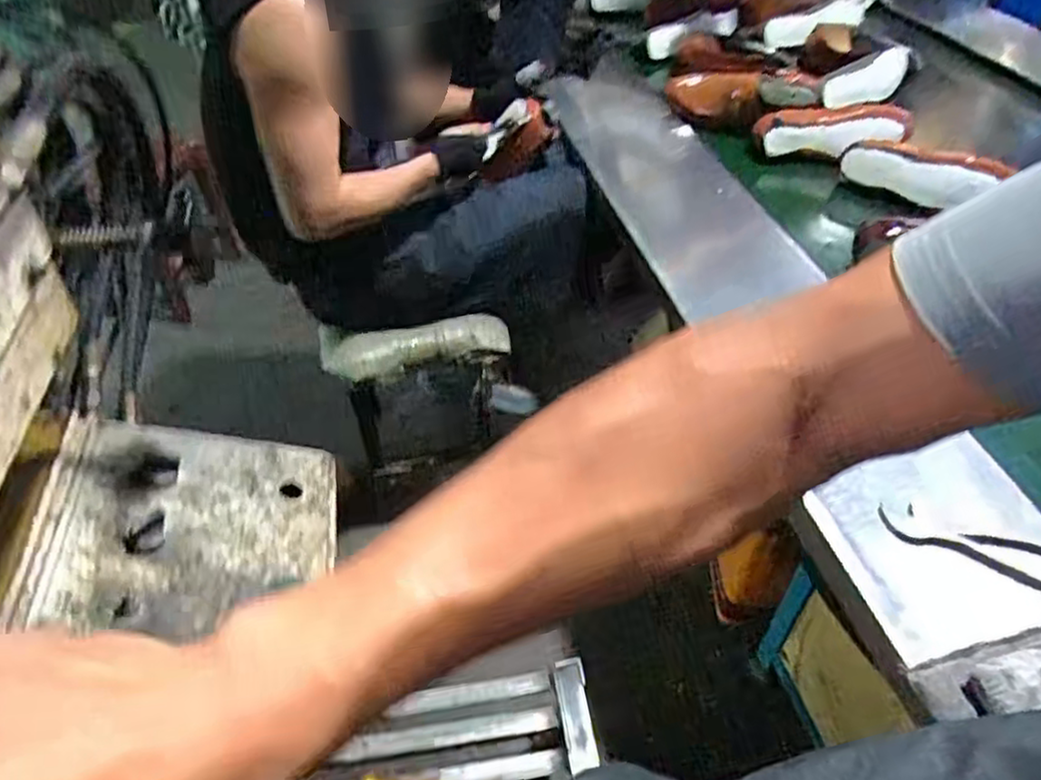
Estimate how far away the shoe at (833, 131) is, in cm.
129.6
